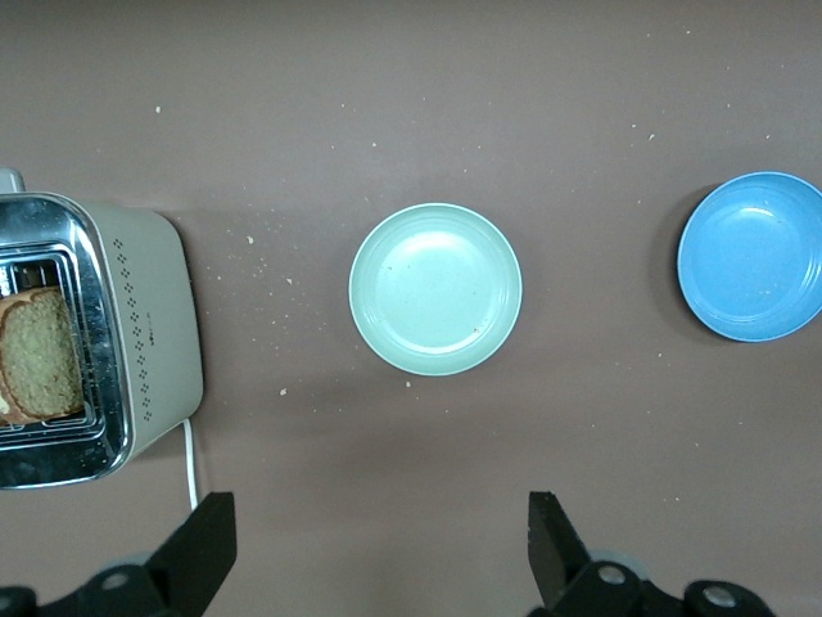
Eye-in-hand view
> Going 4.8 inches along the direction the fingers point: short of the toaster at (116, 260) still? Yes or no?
yes
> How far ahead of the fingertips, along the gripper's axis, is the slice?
9.6 inches
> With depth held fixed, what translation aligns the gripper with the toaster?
9.8 inches to the left and 3.4 inches up
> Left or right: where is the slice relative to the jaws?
left
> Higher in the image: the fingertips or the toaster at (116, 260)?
the toaster at (116, 260)
